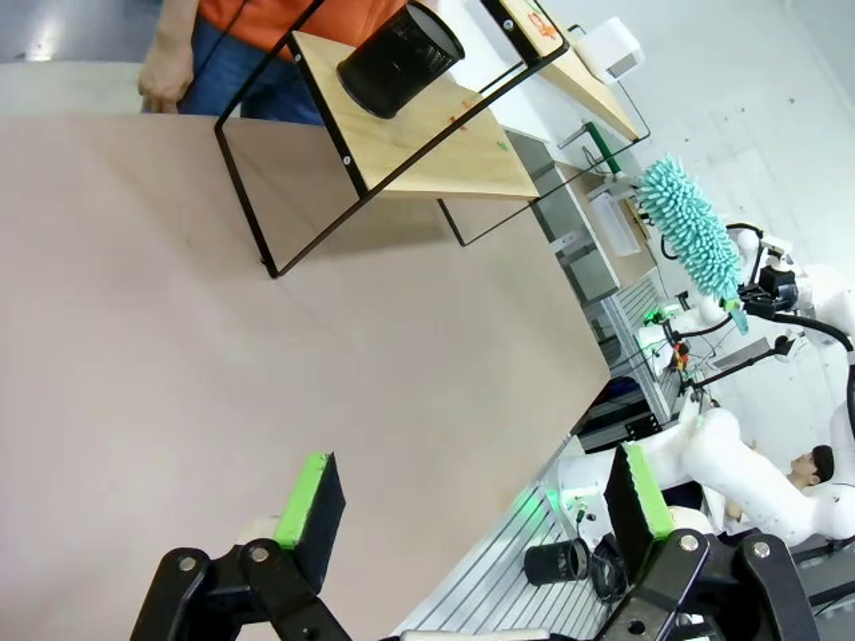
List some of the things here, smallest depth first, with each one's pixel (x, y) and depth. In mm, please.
1. black cylindrical container: [414, 47]; 381 mm
2. black cylindrical container: [567, 561]; 789 mm

